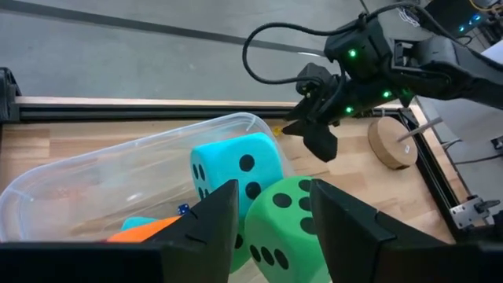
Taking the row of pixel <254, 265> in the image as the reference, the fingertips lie above it.
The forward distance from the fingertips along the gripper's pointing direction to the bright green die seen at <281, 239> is 6cm.
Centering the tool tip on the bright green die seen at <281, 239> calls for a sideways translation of 1cm to the right.
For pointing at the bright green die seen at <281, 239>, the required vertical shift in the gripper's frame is down.
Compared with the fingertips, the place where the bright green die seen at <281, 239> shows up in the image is lower.
